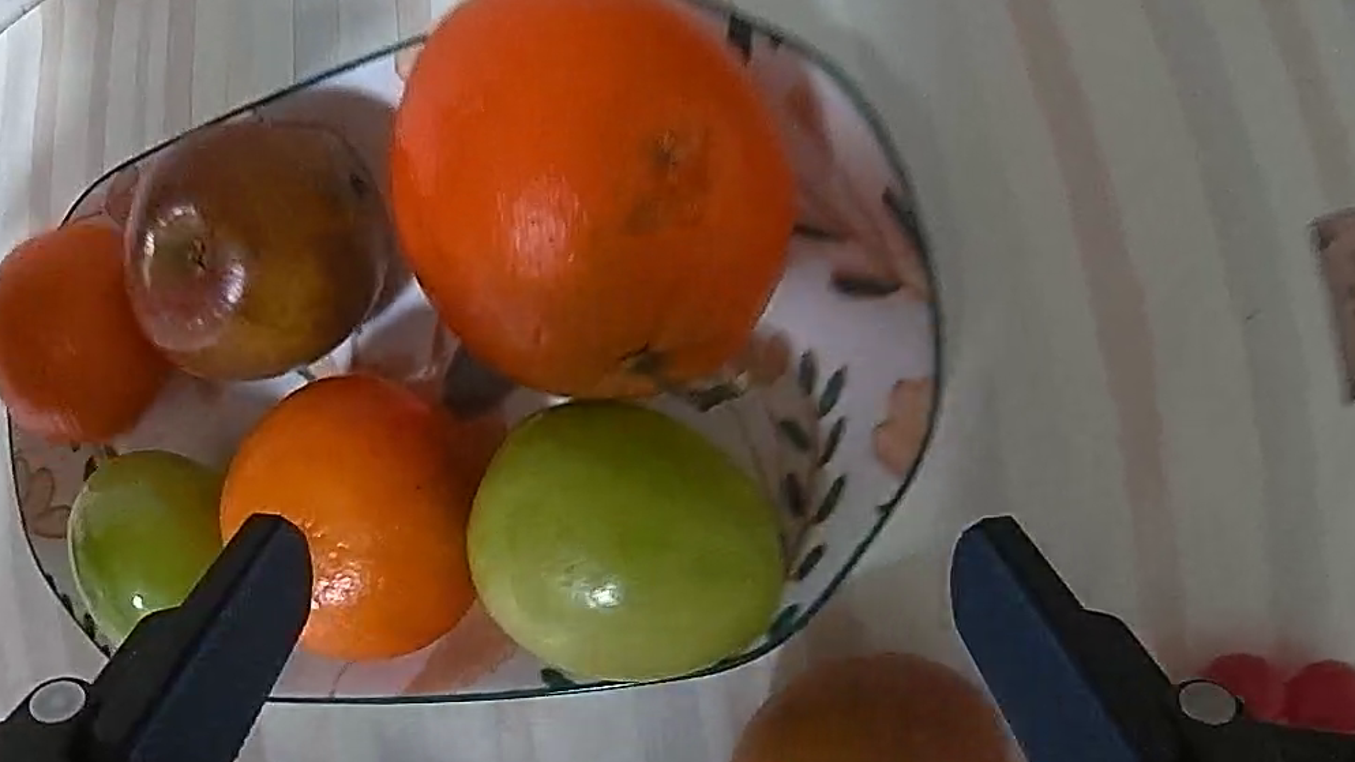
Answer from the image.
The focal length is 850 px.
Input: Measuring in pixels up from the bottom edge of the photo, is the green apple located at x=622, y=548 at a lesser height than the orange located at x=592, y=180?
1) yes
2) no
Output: 1) yes
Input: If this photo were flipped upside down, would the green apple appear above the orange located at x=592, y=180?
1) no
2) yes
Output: 2) yes
